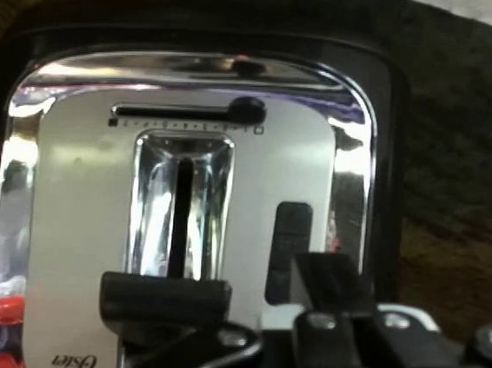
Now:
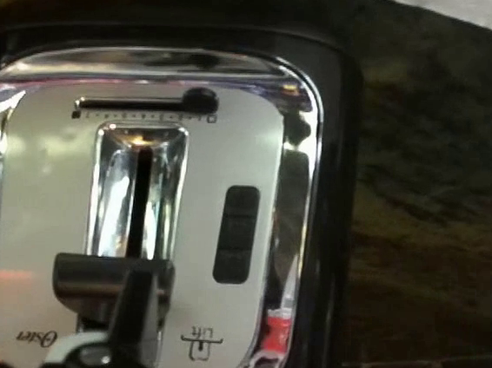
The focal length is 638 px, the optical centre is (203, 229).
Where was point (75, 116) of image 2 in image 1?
[111, 124]
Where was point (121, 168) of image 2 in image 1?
[162, 181]
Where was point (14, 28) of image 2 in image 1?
[44, 28]
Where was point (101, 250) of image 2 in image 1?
[143, 268]
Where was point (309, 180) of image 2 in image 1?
[365, 198]
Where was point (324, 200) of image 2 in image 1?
[378, 219]
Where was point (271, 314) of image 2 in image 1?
hidden
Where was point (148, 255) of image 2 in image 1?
[194, 275]
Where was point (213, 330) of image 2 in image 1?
hidden
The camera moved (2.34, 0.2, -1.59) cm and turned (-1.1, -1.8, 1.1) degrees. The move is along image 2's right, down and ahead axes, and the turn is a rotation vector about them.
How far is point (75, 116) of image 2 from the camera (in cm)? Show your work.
Match in image 1: (111, 124)
Lens distortion: small
Without the rotation = (111, 124) rotated by (1.1, 1.8, -1.1) degrees = (129, 113)
Parallax in x = 129 − 75 = 54 px
Pixels from centre = 129 − 203 = -74 px
Depth = (focal length × move right − pixels from centre × move ahead) / parallax = (638 × 2.34 − (-74) × (-1.59)) / 54 = (1492.92 − 117.66) / 54 = 1375.26 / 54 = 25.5 cm
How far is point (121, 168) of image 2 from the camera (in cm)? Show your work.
Match in image 1: (162, 181)
Lens distortion: small
Without the rotation = (162, 181) rotated by (1.1, 1.8, -1.1) degrees = (181, 169)
Parallax in x = 181 − 121 = 60 px
Pixels from centre = 181 − 203 = -22 px
Depth = (focal length × move right − pixels from centre × move ahead) / parallax = (638 × 2.34 − (-22) × (-1.59)) / 60 = (1492.92 − 34.98) / 60 = 1457.94 / 60 = 24.3 cm
